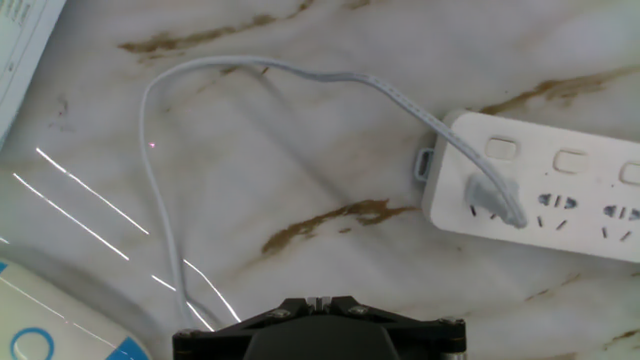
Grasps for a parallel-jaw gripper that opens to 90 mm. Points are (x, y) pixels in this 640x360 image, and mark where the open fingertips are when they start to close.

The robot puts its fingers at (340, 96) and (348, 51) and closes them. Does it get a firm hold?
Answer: No

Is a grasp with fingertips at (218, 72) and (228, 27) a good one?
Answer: No

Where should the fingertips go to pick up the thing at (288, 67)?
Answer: [[271, 86], [281, 41]]

